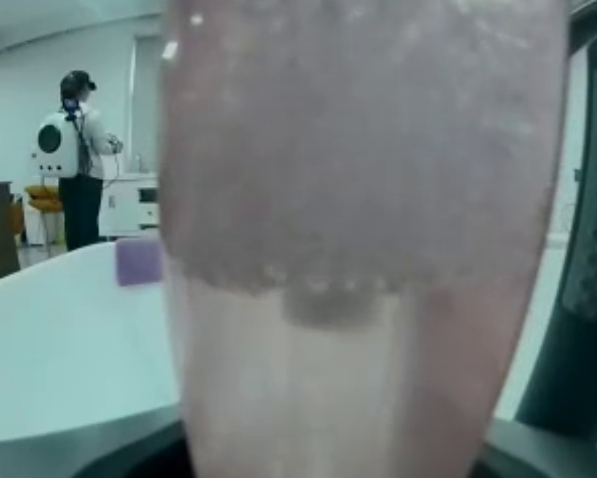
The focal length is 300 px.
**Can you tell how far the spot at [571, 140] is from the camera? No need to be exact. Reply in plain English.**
That's 2.5 m.

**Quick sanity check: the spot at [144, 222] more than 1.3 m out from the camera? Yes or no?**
yes

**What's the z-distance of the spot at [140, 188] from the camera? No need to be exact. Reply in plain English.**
2.9 m or so.

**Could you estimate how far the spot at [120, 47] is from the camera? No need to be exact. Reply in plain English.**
3.1 m.

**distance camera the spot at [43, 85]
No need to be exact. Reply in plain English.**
It's about 3.1 m away.

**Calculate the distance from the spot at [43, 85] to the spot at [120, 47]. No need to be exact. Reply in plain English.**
Estimated: 1.2 m.

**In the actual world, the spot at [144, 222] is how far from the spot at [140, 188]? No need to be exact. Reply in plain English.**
~0.3 m

